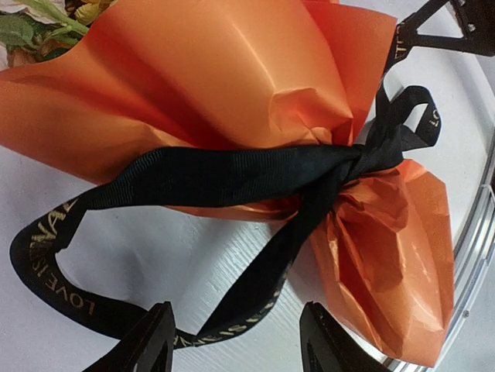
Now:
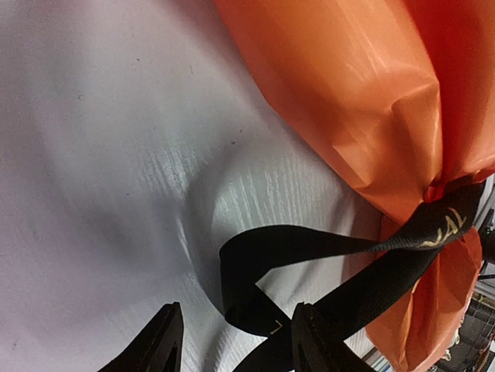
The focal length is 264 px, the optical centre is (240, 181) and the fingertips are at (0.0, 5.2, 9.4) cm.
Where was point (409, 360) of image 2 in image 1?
[390, 344]
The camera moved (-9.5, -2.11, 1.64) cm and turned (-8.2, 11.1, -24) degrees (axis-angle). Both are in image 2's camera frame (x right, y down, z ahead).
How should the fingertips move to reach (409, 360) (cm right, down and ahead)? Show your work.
Match in image 1: (390, 344)
Lens distortion: too large to triangulate
Estimated depth ≈ 12.5 cm
Right of the camera ≈ 11.5 cm
Down from the camera ≈ 12.2 cm
Offset = (right, down, depth) - fingertips = (11.5, 12.2, 12.5) - (0.0, 5.2, 9.4) = (11.5, 7.0, 3.1) cm
Would closing now pinch that exact spot? no
